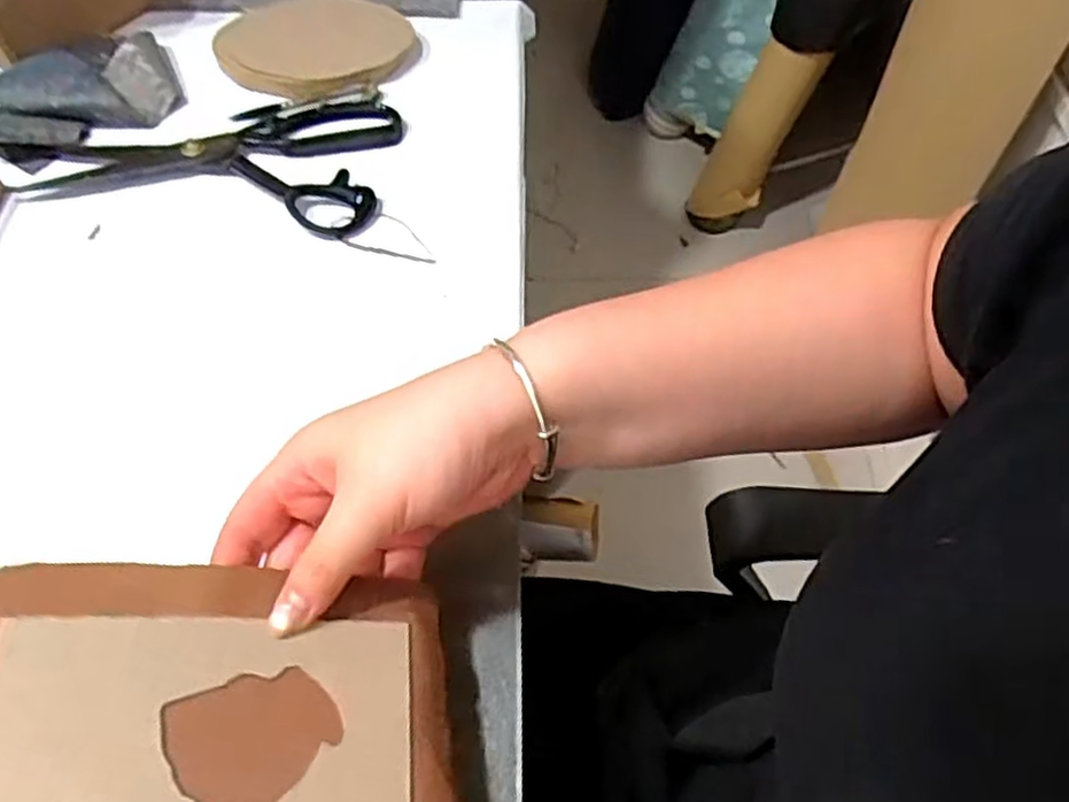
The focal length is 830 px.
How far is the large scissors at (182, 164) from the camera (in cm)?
54.7
